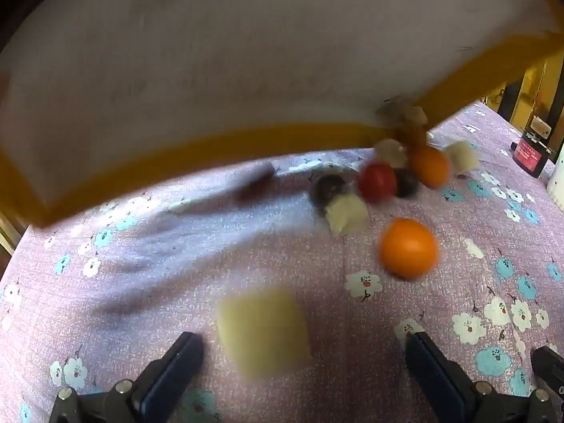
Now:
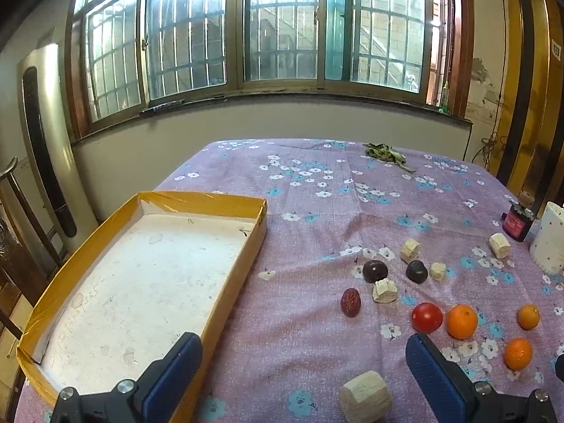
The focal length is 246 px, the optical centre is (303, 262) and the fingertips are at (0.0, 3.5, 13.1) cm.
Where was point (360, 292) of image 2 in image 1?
[312, 222]
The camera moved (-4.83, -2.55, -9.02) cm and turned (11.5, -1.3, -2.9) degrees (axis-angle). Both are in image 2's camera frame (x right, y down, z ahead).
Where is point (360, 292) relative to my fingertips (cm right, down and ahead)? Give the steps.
Match in image 1: (312, 222)
Lens distortion: small
With the camera's turn undone = (312, 222) rotated by (-11.5, 1.3, 2.9) degrees = (318, 272)
Shift in x = 318 - 360 = -42 px
Pixels from centre = 318 - 303 = 15 px
Depth = (focal length * move right - pixels from centre * move ahead) / shift = (246 * (-4.83) - 15 * (-9.02)) / (-42) = (-1188.18 - (-135.3)) / (-42) = -1052.88 / (-42) = 25.1 cm
Right of the camera ≈ 6.0 cm
Down from the camera ≈ 3.1 cm
Offset = (right, down, depth) - fingertips = (6.0, 3.1, 25.1) - (0.0, 3.5, 13.1) = (6.0, -0.4, 12.0) cm
Would closing now pinch that exact spot? no
